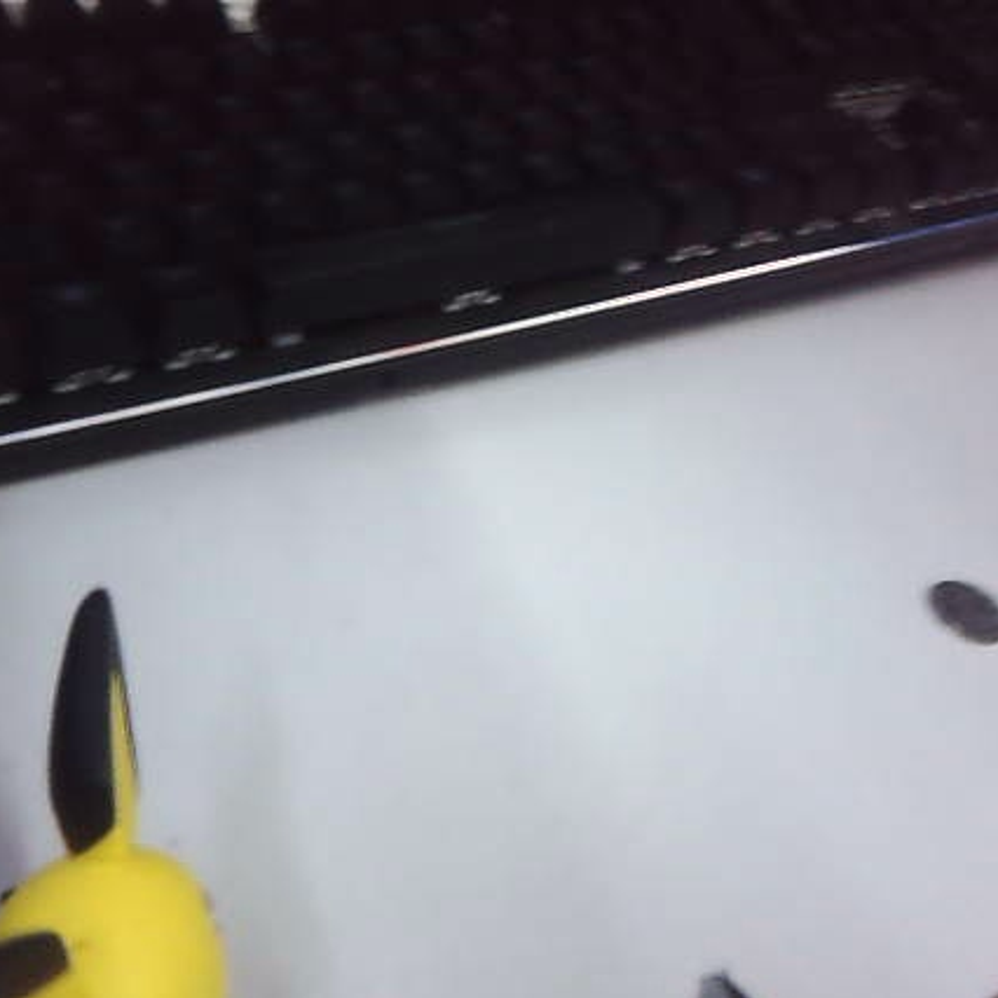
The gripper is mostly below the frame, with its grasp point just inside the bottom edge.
Query: Move the end effector until it points at the keyboard near (x=390, y=214) — how far in each direction, sideways and vertical (cm)?
Result: right: 0.8 centimeters and up: 3.1 centimeters
Query: Would a 9 centimeters advance of the TCP along its approach vector fall short of the keyboard near (x=390, y=214)? Return a boolean.
Result: true
